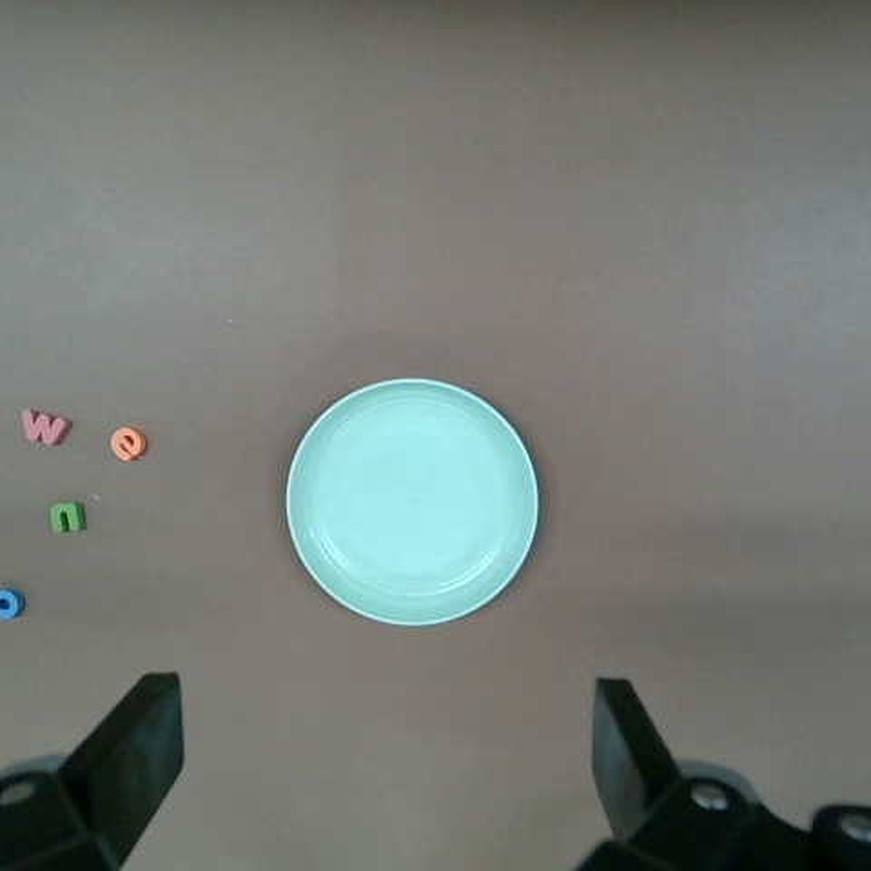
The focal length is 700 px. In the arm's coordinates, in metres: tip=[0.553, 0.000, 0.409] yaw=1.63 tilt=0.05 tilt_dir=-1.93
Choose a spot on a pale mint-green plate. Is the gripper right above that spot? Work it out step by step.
Pale mint-green plate: at (412, 479)
Where the gripper would land: (443, 463)
Error right in the picture ≈ -0.026 m
Error up in the picture ≈ -0.012 m
Picture right, in the arm's axes = (cos(yaw), sin(yaw)) = (cos(1.63), sin(1.63)) = (-0.059, 0.998)
Picture up, in the arm's axes = (-sin(yaw), cos(yaw)) = (-0.998, -0.059)
Move = error right × picture right + error up × picture up = -0.026 × (-0.059, 0.998) + (-0.012) × (-0.998, -0.059) = (0.014, -0.025) m
New position = tip + move = (0.553, 0.000) + (0.014, -0.025) = (0.567, -0.025) m
Length of the move = √(0.014² + (-0.025)²) = 0.029 m
Lined up (within 0.02 m)? 0.029 ≥ 0.02, so no
